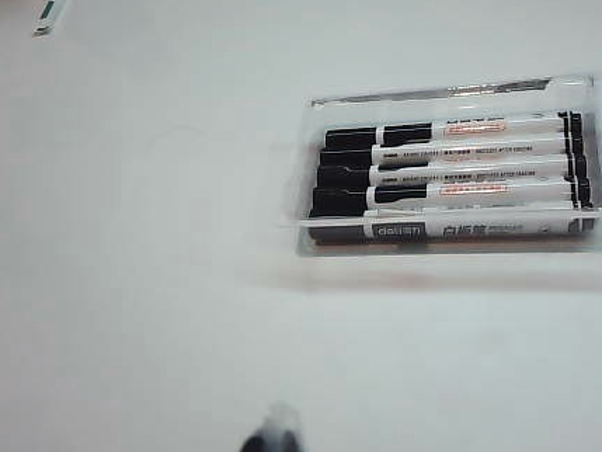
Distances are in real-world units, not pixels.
[INFO] direct distance the spot at column 566, row 448–the spot at column 592, row 226: 108 millimeters
[INFO] the spot at column 407, row 261 camera depth: 331 millimeters
[INFO] the spot at column 592, row 226 z distance from camera: 306 millimeters
